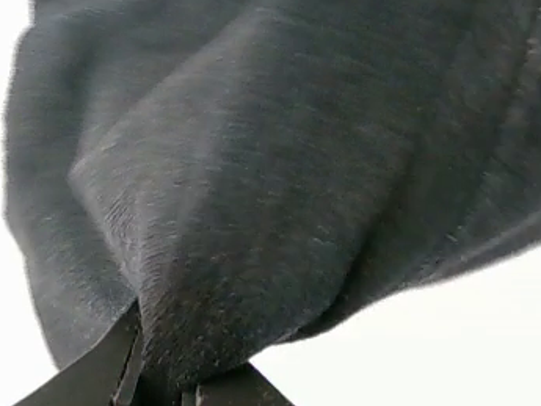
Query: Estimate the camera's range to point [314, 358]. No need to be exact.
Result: That's 13 inches.
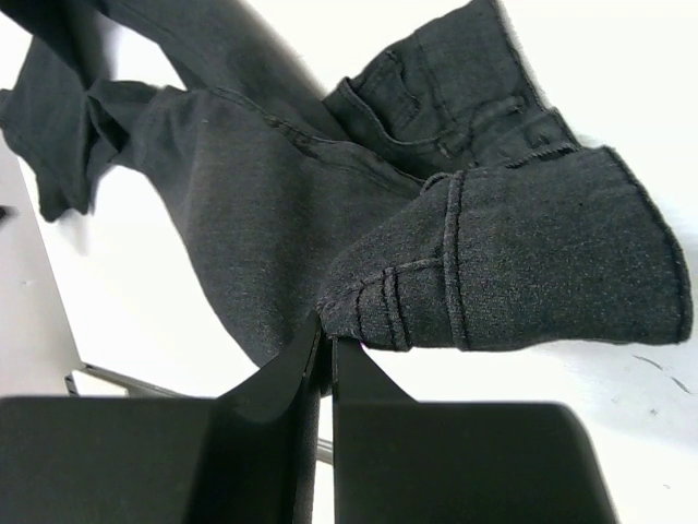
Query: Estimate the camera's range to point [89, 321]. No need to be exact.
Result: That's 29 inches.
